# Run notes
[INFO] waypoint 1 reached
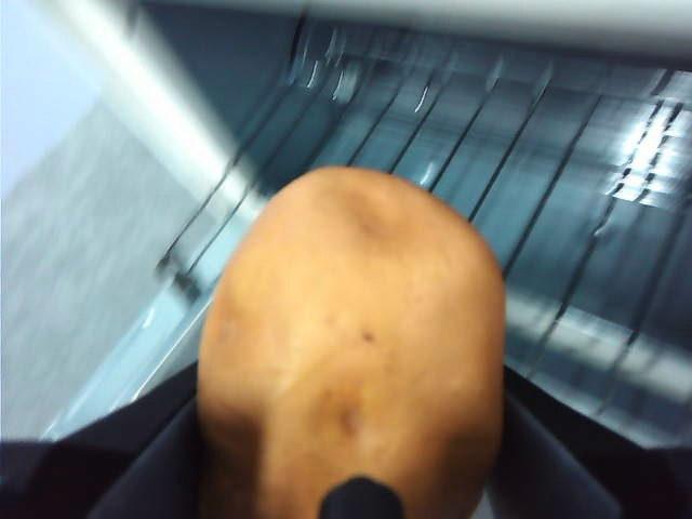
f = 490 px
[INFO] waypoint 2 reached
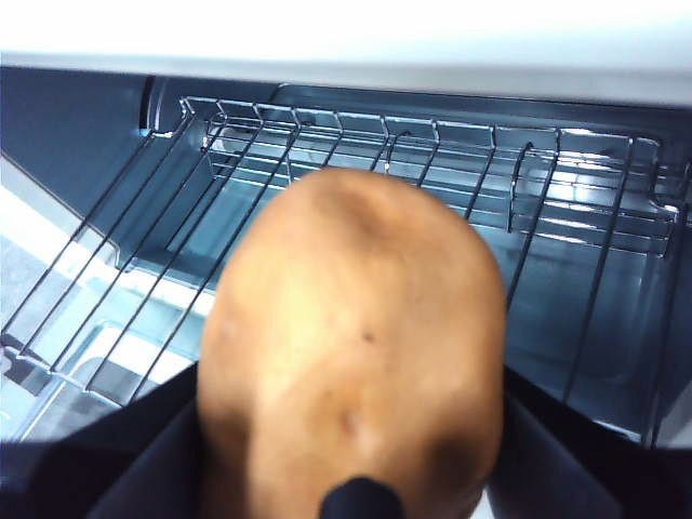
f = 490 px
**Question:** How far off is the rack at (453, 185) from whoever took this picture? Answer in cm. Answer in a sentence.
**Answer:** From where the picture was taken, the rack at (453, 185) is about 29.5 cm away.

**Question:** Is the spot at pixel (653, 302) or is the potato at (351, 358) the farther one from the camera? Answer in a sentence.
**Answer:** Of the two, the spot at pixel (653, 302) and the potato at (351, 358), the farther is the spot at pixel (653, 302).

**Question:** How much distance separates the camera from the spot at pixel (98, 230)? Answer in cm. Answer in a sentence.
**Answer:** The depth of the spot at pixel (98, 230) is 27.1 cm.

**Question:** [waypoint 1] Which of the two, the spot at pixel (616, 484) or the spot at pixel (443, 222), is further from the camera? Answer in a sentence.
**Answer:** As for the spot at pixel (616, 484) and the spot at pixel (443, 222), the farther away is the spot at pixel (443, 222).

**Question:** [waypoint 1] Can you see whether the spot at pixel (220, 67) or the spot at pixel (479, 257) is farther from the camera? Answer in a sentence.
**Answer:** Of the spot at pixel (220, 67) and the spot at pixel (479, 257), the more remote from the camera is the spot at pixel (220, 67).

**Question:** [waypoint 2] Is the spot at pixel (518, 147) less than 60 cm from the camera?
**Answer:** Yes

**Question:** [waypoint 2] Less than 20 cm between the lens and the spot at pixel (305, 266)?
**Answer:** Yes

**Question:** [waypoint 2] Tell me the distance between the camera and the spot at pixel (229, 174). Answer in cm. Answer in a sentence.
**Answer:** The depth of the spot at pixel (229, 174) is 32.0 cm.

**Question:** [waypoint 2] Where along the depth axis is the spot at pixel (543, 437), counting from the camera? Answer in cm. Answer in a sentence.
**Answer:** The estimated depth of the spot at pixel (543, 437) from the camera is 8.7 cm.

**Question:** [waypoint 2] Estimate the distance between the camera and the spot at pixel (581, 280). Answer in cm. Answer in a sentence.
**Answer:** Measured from the camera, the spot at pixel (581, 280) is 25.1 cm away.

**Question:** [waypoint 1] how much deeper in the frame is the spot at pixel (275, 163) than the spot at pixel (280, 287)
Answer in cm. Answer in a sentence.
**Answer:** The camera's distance to the spot at pixel (275, 163) is greater than its distance to the spot at pixel (280, 287) by 21.2 cm.

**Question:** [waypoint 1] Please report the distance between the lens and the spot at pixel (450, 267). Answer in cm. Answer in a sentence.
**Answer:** The spot at pixel (450, 267) has a depth from the camera of 8.3 cm.

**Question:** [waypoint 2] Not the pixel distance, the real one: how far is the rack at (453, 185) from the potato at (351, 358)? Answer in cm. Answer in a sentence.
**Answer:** The real-world distance between the rack at (453, 185) and the potato at (351, 358) is approximately 23.6 cm.

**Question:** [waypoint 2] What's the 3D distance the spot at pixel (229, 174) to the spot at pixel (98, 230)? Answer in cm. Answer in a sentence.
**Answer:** From the spot at pixel (229, 174) to the spot at pixel (98, 230) it is 8.7 cm.

